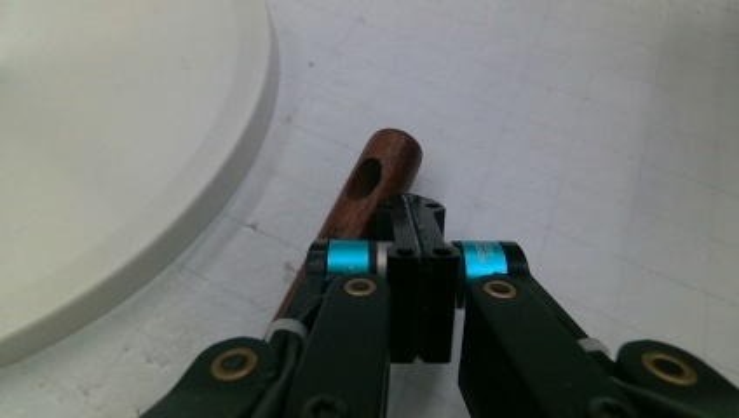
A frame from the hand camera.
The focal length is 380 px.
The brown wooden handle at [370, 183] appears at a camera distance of 10 cm.
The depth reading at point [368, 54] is 15 cm.
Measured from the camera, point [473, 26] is 16 cm away.
